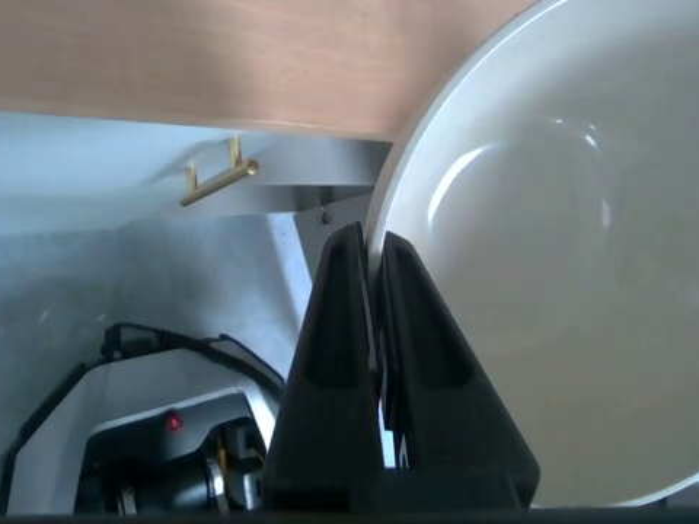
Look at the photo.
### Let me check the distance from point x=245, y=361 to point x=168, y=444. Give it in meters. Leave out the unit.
0.192

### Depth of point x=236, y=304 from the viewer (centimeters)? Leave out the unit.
107.7

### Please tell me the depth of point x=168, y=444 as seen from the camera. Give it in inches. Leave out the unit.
29.8

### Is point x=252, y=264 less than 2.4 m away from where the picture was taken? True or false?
true

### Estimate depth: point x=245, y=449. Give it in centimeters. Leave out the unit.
86.7

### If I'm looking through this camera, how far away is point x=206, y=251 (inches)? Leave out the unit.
40.4

